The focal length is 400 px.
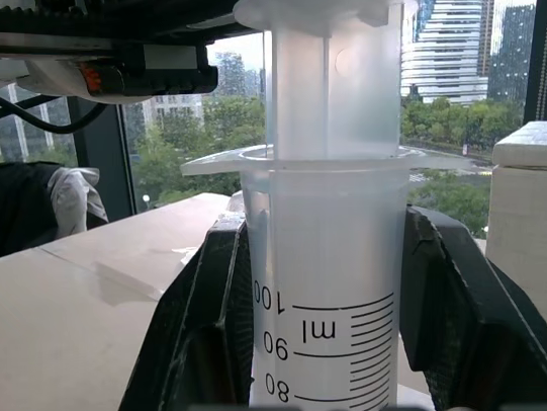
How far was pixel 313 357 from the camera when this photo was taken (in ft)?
0.265

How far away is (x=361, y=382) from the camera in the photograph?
0.083 m

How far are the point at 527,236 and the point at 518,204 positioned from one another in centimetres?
2.5

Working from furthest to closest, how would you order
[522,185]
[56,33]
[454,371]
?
[522,185] → [56,33] → [454,371]

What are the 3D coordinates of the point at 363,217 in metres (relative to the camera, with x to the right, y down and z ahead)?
(0.017, 0.002, 0.075)

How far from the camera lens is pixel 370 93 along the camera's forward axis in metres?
0.075

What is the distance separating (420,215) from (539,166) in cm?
26.4

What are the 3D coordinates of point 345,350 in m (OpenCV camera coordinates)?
(0.014, 0.029, 0.080)

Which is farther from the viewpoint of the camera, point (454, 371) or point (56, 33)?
point (56, 33)

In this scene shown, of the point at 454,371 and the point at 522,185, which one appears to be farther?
the point at 522,185

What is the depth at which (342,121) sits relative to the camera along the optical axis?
0.075 metres

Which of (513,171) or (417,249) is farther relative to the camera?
(513,171)

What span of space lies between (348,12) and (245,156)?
33 millimetres

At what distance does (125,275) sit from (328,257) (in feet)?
1.515

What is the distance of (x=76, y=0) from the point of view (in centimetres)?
9.8

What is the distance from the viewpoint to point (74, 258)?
56.2 centimetres

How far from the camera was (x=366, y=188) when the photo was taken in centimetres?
7.5

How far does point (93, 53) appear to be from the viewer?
0.326 feet

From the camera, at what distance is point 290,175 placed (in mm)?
75

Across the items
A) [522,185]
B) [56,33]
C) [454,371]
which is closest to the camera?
[454,371]

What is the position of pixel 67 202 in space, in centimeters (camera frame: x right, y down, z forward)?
(-50.6, -0.6, 98.9)
